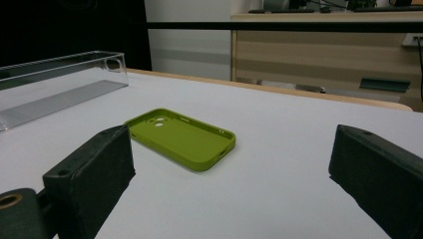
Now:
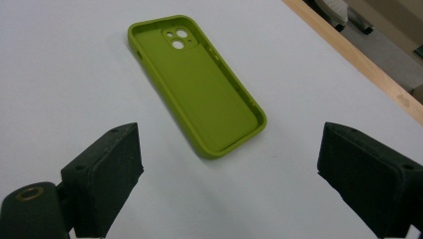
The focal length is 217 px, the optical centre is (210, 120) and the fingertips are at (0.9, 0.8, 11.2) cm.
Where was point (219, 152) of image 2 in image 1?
[206, 159]
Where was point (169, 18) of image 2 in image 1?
[148, 112]
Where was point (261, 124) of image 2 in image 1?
[232, 138]
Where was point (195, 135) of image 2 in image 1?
[183, 157]
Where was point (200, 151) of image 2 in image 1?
[191, 167]
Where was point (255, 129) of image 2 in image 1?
[229, 142]
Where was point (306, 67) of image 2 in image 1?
[256, 105]
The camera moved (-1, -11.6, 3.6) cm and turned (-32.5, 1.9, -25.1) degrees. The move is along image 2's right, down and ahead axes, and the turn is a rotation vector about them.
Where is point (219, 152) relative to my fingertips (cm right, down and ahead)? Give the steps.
Match in image 1: (206, 159)
Lens distortion: small
Without the rotation = (206, 159) rotated by (32.5, -1.9, 25.1) degrees = (210, 27)
Parallax in y = 27 - 152 = -125 px
Pixels from centre = 27 - 120 = -93 px
Depth = (focal length × move down - pixels from centre × move ahead) / parallax = (217 × (-11.6) - (-93) × 3.6) / (-125) = (-2517.2 - (-334.8)) / (-125) = -2182.4 / (-125) = 17.5 cm
Right of the camera = (x - centre x) × depth / focal length = (219 - 210) × 17.5 / 217 = 0.7 cm
Down from the camera = (y - centre y) × depth / focal length = (152 - 120) × 17.5 / 217 = 2.6 cm
Offset = (right, down, depth) - fingertips = (0.7, 2.6, 17.5) - (0.9, 0.8, 11.2) = (-0.2, 1.8, 6.3) cm
Between the fingers? no
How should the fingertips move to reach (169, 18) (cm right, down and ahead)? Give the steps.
Match in image 1: (148, 112)
Lens distortion: small
Without the rotation = (148, 112) rotated by (32.5, -1.9, 25.1) degrees = (167, -65)
Parallax in y = -65 - 18 = -83 px
Pixels from centre = -65 - 120 = -185 px
Depth = (focal length × move down - pixels from centre × move ahead) / parallax = (217 × (-11.6) - (-185) × 3.6) / (-83) = (-2517.2 - (-666)) / (-83) = -1851.2 / (-83) = 22.3 cm
Right of the camera = (x - centre x) × depth / focal length = (169 - 210) × 22.3 / 217 = -4.2 cm
Down from the camera = (y - centre y) × depth / focal length = (18 - 120) × 22.3 / 217 = -10.5 cm
Offset = (right, down, depth) - fingertips = (-4.2, -10.5, 22.3) - (0.9, 0.8, 11.2) = (-5.1, -11.3, 11.1) cm
Between the fingers? no
